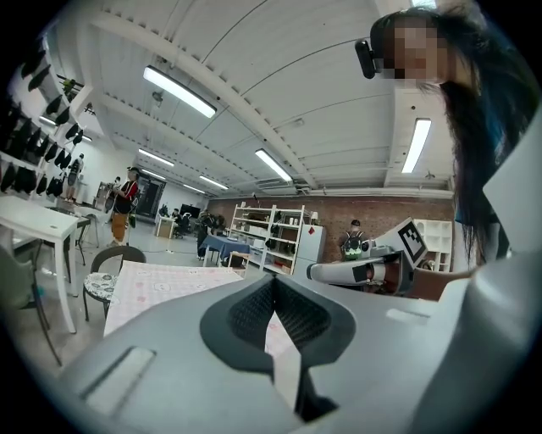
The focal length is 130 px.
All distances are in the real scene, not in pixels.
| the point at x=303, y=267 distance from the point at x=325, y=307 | 3.077 metres |
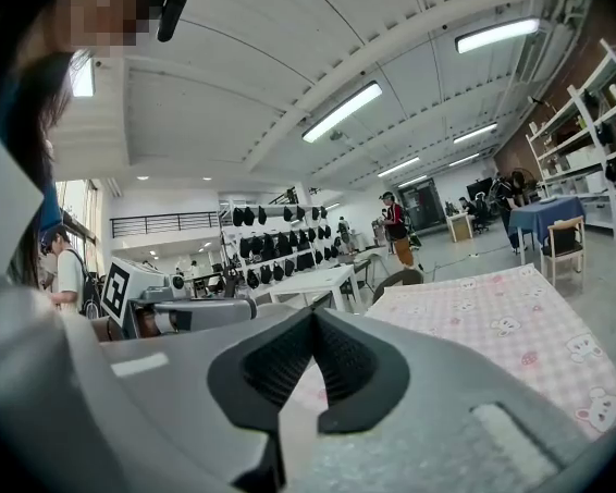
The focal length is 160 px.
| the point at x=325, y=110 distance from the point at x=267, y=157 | 1.416 metres |
